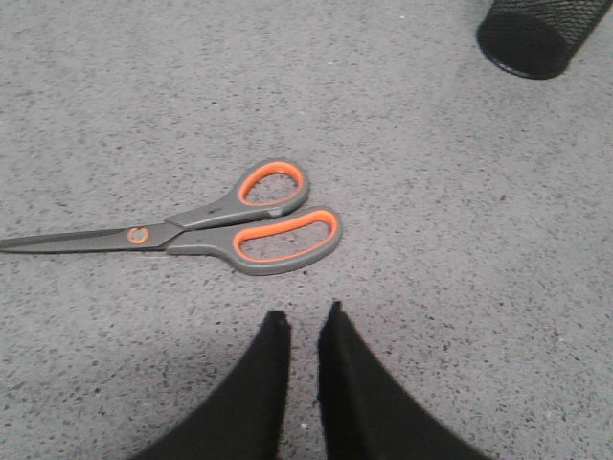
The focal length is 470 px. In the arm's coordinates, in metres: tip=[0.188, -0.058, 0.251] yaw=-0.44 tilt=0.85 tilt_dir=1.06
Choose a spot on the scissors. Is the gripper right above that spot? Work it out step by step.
Scissors: at (215, 229)
Going straight down, the gripper lands at: (274, 408)
Error right in the picture ≈ -0.039 m
Error up in the picture ≈ 0.095 m
Picture right, in the arm's axes = (cos(yaw), sin(yaw)) = (cos(-0.44), sin(-0.44)) = (0.905, -0.426)
Picture up, in the arm's axes = (-sin(yaw), cos(yaw)) = (0.426, 0.905)
Move = error right × picture right + error up × picture up = -0.039 × (0.905, -0.426) + 0.095 × (0.426, 0.905) = (0.005, 0.103) m
Goal = tip + move = (0.188, -0.058) + (0.005, 0.103) = (0.193, 0.045) m
Length of the move = √(0.005² + 0.103²) = 0.103 m
Lined up (within 0.02 m)? 0.103 ≥ 0.02, so no
